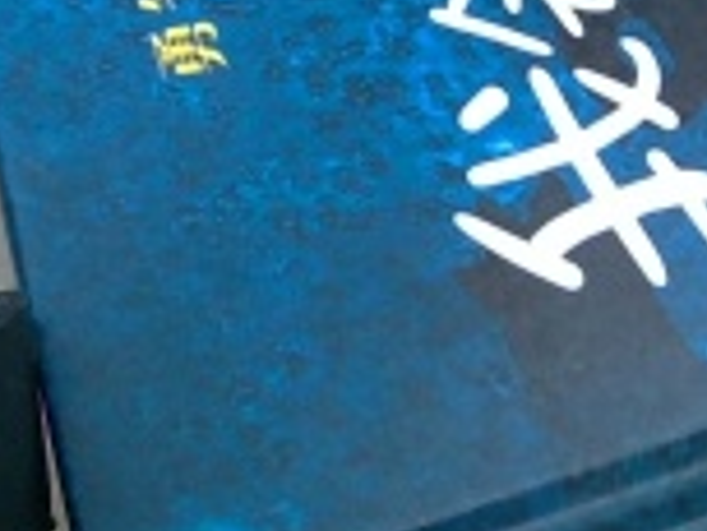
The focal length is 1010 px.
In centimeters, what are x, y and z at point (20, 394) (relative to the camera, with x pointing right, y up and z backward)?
(-2.6, -1.0, -8.2)

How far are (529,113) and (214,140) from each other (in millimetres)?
32

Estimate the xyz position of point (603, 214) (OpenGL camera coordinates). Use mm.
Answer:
(25, 5, -97)

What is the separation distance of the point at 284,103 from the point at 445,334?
29mm

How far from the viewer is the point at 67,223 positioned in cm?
9.3

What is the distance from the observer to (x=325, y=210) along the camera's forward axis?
95 millimetres

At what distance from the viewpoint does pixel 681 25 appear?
0.373ft

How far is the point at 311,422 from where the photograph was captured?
0.085 meters

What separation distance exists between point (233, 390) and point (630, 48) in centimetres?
5.9

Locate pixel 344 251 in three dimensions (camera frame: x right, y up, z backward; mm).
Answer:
(-1, 1, -93)

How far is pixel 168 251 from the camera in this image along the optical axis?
9.2 cm

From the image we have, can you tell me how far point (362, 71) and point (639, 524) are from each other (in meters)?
0.052

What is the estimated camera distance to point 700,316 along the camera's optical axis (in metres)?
0.093

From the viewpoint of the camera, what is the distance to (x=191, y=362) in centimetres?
8.7

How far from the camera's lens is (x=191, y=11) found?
0.106 meters

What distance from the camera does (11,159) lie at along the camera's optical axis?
96mm

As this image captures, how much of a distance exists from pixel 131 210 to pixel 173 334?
0.52 inches
